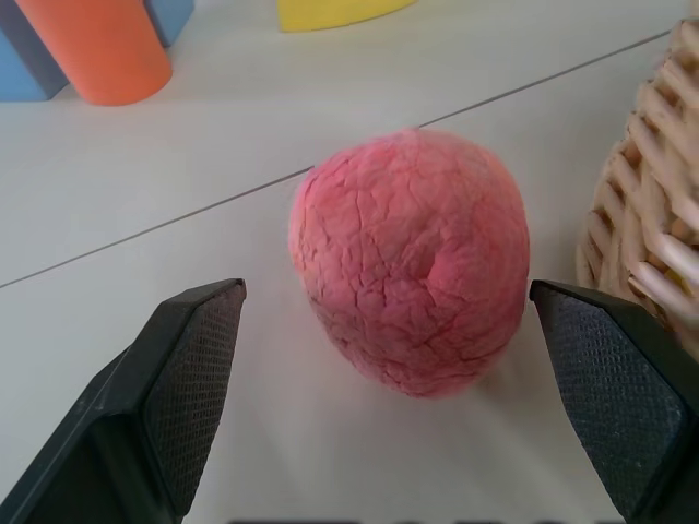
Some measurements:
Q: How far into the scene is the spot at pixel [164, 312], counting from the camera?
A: It's about 7.6 centimetres away.
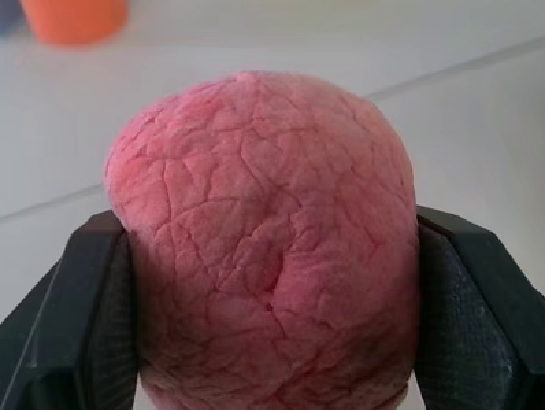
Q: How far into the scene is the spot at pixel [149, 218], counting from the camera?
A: It's about 7.6 centimetres away.
